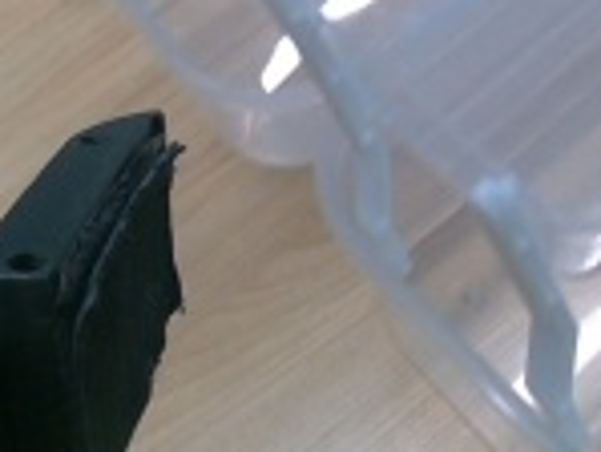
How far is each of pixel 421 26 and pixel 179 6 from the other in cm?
11.0

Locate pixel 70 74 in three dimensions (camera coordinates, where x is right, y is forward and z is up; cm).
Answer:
(-10.0, 38.0, 6.6)

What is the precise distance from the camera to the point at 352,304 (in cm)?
31.3

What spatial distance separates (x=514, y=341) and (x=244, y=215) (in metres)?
0.11

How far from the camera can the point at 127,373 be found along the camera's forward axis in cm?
8.9

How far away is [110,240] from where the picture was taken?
83mm

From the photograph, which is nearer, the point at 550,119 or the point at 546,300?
the point at 546,300

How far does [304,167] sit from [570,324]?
11.4 cm

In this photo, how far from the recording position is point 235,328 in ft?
1.04

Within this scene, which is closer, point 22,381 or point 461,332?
point 22,381

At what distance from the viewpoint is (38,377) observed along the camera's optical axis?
73 mm

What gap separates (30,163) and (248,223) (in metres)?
0.10

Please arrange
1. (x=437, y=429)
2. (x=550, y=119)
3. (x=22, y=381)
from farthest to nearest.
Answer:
(x=550, y=119) > (x=437, y=429) > (x=22, y=381)

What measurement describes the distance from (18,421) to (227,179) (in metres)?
0.27

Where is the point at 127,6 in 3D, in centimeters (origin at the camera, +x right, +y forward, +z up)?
(-7.7, 38.4, 9.8)

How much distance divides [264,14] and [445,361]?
169 mm

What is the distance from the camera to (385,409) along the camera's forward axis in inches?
11.65

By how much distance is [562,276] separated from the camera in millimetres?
302

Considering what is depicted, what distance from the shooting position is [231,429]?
30.4 centimetres

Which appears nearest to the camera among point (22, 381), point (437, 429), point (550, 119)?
point (22, 381)

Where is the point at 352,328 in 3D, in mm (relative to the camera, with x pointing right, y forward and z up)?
(18, 310, -35)

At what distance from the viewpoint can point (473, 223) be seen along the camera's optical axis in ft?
1.04
